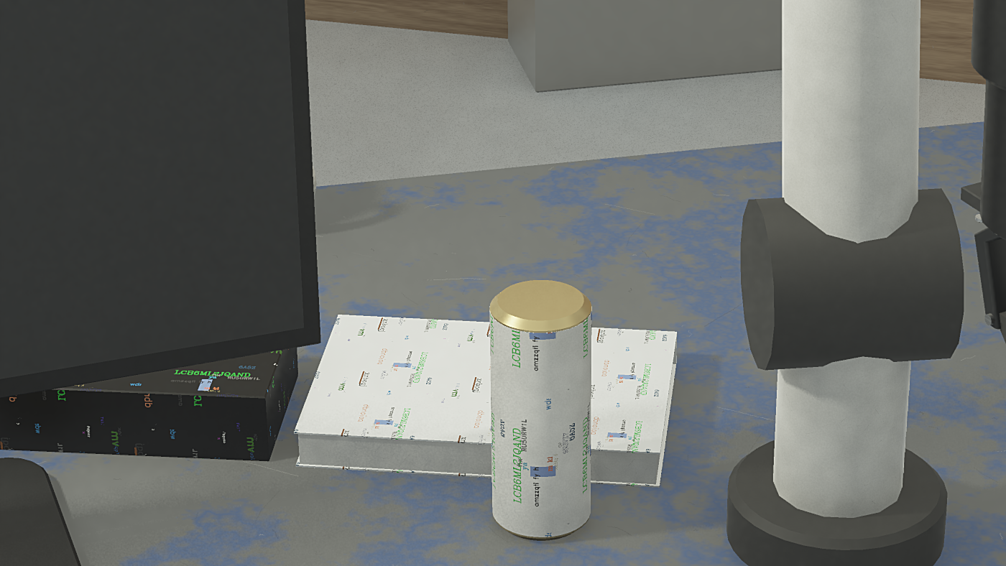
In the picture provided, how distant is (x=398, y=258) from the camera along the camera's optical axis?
172.3cm

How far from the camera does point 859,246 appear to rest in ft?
4.31

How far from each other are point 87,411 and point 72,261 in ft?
0.55

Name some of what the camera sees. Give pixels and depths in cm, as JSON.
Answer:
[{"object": "book", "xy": [443, 400], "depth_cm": 151.6}]

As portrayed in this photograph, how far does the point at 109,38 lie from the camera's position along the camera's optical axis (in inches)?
51.45

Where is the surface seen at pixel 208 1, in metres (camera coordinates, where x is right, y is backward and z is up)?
(-0.145, -1.315, 0.139)

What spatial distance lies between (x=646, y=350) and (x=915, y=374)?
0.16 metres

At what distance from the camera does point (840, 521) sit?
137.7 cm

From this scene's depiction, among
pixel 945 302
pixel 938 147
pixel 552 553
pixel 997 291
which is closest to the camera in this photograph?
pixel 997 291

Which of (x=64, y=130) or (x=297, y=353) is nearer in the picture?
(x=64, y=130)

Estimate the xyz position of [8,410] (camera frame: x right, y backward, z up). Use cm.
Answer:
(-27.9, -150.3, -7.2)

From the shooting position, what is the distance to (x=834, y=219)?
1.31m

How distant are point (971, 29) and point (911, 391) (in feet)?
8.35

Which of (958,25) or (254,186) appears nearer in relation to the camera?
(254,186)

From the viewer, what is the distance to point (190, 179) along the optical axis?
135.5 centimetres

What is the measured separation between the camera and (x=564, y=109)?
157.26 inches

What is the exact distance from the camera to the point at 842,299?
131.1 cm

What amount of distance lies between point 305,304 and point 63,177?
0.502 feet
